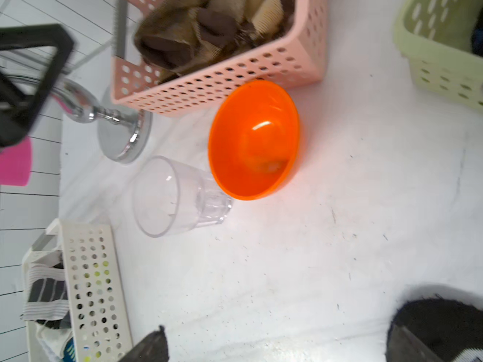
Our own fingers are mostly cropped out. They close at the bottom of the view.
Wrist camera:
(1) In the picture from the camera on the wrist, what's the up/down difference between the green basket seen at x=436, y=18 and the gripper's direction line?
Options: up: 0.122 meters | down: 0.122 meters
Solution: up: 0.122 meters
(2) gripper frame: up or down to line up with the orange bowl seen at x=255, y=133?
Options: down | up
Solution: up
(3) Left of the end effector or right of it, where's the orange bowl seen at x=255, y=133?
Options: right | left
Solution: left
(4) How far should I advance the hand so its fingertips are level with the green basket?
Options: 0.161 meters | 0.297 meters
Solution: 0.161 meters
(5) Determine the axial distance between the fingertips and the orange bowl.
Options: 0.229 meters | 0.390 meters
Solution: 0.229 meters
